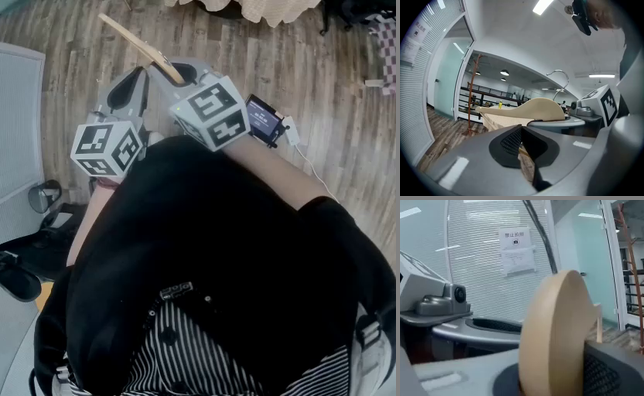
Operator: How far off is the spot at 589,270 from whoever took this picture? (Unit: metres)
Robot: roughly 2.15 m
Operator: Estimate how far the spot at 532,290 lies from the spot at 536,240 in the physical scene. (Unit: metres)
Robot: roughly 0.57 m
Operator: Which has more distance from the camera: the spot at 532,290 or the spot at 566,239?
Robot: the spot at 566,239
